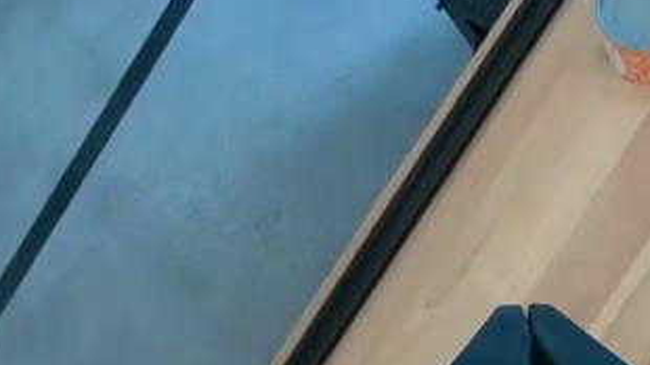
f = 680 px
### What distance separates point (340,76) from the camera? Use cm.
159.4

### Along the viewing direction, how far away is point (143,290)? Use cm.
172.6

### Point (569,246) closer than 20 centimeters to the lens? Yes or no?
no

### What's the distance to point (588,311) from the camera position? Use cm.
42.9

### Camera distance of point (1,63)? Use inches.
85.9

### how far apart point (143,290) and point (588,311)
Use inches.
56.7

